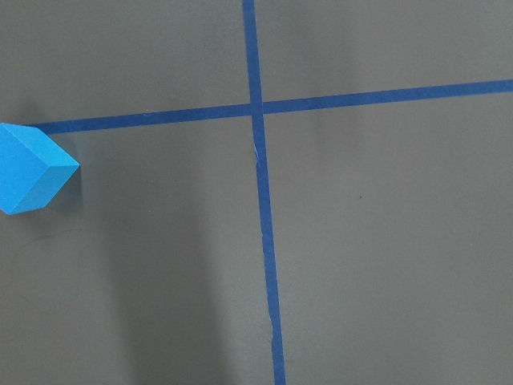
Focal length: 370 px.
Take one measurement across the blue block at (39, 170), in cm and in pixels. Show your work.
True size ~ 6.6 cm
Endpoints: (39, 129), (39, 208)
Apparent size = 208 - 129 = 79 px
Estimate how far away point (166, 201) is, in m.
0.33
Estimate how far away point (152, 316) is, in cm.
33.6
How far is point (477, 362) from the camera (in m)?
0.34
